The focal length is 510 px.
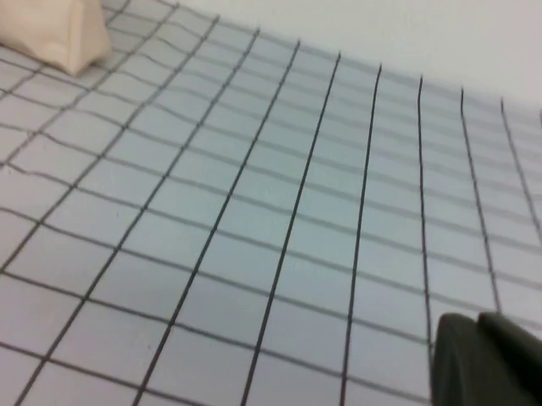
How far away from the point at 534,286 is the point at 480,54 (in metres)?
0.314

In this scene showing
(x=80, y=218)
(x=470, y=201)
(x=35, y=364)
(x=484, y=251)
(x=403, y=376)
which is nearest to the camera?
(x=35, y=364)

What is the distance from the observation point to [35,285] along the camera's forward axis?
0.284 meters

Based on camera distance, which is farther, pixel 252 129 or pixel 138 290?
pixel 252 129

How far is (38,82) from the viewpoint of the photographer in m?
0.429

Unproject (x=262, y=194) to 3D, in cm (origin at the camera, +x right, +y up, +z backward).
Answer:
(-0.5, 1.4, -38.4)

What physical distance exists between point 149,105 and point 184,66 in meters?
0.084

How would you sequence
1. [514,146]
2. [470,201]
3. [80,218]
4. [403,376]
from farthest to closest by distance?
[514,146], [470,201], [80,218], [403,376]

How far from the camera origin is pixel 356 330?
0.308m

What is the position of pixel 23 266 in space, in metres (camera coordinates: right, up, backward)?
(-0.138, -0.030, -0.291)

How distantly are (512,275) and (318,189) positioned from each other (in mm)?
156

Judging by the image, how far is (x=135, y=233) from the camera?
0.327 meters

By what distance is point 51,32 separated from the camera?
419 millimetres

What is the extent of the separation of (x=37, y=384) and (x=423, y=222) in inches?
11.35

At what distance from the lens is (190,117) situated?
0.440m

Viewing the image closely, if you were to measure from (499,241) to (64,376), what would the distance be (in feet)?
1.064

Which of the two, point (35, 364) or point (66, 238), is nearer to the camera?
point (35, 364)

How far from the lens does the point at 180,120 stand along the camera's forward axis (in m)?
0.435

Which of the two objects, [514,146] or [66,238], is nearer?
[66,238]

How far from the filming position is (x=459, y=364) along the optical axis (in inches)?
3.78

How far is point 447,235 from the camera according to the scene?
39.7 centimetres

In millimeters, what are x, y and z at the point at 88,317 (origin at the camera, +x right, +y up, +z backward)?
(-96, -55, -276)

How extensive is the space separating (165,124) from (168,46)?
0.472 ft
